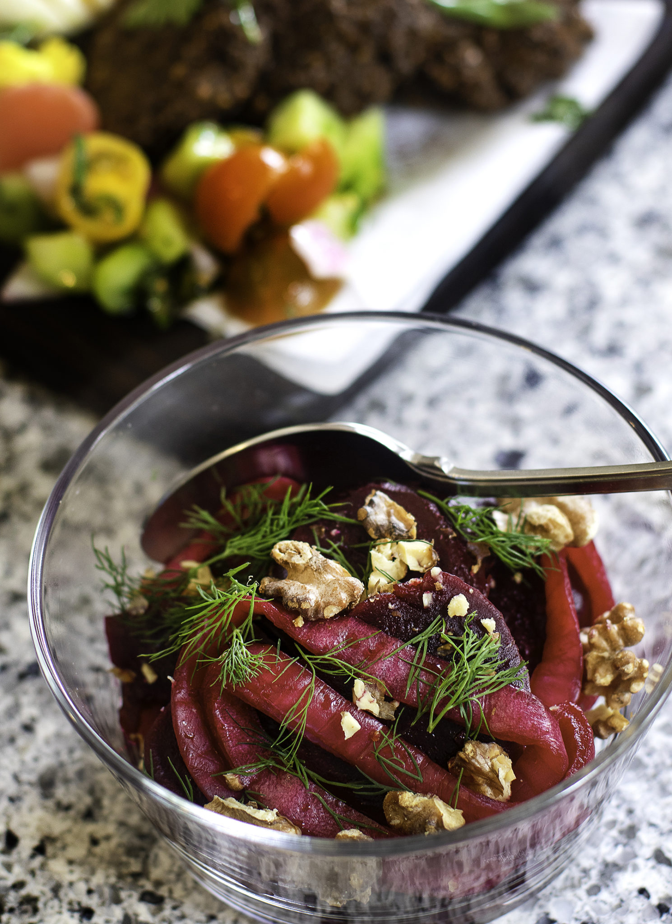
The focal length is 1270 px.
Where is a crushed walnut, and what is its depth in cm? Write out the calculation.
Pixel: (614, 660)
Opposite edges: (607, 736), (618, 603)
Size in pixels = √((618 - 607)² + (736 - 603)²) = 133 px
True size ≈ 2.3 cm
Depth = focal length × true size / size in pixels = 1270 × 2.3 / 133 = 22.0 cm
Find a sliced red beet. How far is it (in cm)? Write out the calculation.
Pixel: (396, 670)
Opposite edges: (261, 601), (566, 759)
Size in pixels = √((566 - 261)² + (759 - 601)²) = 343 px
True size ≈ 5.7 cm
Depth = focal length × true size / size in pixels = 1270 × 5.7 / 343 = 21.1 cm
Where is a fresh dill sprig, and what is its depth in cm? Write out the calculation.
Pixel: (264, 524)
Opposite edges: (185, 526), (336, 505)
Size in pixels = √((336 - 185)² + (526 - 505)²) = 152 px
True size ≈ 2.8 cm
Depth = focal length × true size / size in pixels = 1270 × 2.8 / 152 = 23.4 cm
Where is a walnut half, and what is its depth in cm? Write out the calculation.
Pixel: (312, 582)
Opposite edges: (271, 554), (354, 603)
Size in pixels = √((354 - 271)² + (603 - 554)²) = 96 px
True size ≈ 1.7 cm
Depth = focal length × true size / size in pixels = 1270 × 1.7 / 96 = 22.5 cm
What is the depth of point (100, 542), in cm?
24.6
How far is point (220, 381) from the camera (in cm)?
26.0
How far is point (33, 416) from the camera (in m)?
0.334
